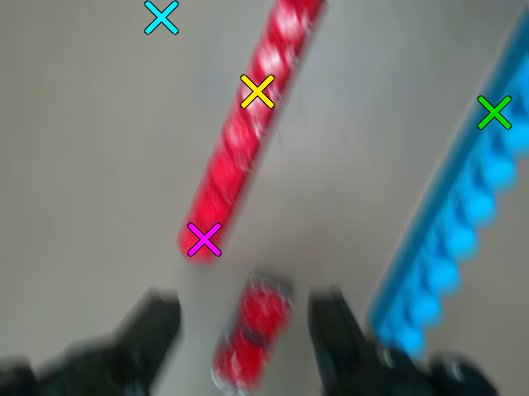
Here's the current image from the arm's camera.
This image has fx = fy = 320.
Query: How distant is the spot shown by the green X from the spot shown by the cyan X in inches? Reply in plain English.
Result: Best guess: 12.0 inches.
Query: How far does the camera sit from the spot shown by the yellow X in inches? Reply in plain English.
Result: It's roughly 9.8 inches from the lens.
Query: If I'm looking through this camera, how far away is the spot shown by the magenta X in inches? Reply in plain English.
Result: I'd estimate 10.5 inches.
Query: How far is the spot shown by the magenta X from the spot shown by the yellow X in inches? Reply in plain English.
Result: Estimated: 5.0 inches.
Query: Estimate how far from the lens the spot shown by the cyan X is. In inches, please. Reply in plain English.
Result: Somewhere near 11.5 inches.
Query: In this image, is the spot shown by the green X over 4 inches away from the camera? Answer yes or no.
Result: Yes
